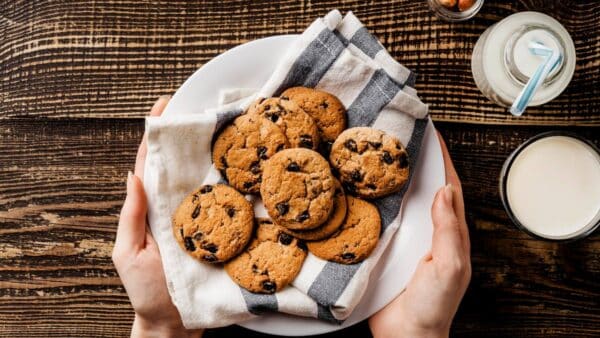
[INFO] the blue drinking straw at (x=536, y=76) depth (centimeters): 69.1
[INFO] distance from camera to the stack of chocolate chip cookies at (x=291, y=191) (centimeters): 66.0
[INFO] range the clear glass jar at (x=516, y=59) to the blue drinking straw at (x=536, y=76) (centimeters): 3.6
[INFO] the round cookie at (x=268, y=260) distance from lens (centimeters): 67.3
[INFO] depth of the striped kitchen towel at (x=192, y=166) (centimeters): 68.6
